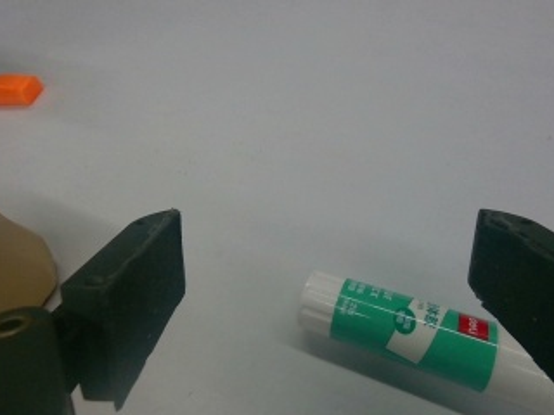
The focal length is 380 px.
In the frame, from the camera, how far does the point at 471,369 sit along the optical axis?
0.406ft

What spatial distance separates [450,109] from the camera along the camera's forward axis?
22.8cm

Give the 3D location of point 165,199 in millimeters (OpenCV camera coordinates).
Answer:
(-64, -5, 221)

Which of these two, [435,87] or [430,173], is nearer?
[430,173]

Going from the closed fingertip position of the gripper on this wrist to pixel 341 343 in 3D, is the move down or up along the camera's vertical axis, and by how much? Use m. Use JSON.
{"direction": "down", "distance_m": 0.051}

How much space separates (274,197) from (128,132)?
123 mm

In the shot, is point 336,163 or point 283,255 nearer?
point 283,255

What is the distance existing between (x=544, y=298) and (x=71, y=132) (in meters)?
0.293

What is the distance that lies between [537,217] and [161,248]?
0.177 meters

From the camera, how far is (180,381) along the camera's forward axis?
0.519 ft

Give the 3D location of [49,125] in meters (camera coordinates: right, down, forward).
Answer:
(-0.168, -0.061, 0.283)

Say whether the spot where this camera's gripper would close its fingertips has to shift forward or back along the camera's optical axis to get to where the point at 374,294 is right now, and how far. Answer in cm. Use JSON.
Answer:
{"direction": "forward", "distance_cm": 2.9}

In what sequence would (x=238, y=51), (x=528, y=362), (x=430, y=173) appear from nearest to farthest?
(x=528, y=362) → (x=430, y=173) → (x=238, y=51)

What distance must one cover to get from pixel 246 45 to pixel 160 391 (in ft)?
0.845

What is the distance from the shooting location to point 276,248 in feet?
0.621

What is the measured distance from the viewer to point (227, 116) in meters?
0.257

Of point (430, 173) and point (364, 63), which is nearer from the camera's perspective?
point (430, 173)

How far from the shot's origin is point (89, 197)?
0.758 feet

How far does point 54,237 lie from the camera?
0.217 metres

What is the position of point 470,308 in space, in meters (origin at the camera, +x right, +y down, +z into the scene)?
(0.082, 0.043, 0.156)

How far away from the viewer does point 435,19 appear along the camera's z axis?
0.946 feet

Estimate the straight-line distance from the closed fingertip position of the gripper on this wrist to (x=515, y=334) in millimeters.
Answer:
55

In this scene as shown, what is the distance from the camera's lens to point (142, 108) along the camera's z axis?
0.911 feet

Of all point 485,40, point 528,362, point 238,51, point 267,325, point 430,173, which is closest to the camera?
point 528,362

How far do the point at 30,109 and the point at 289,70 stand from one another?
205 mm

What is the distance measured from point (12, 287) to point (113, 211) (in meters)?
0.066

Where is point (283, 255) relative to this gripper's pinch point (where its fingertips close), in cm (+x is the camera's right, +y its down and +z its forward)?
(-1.0, 1.7, 7.4)
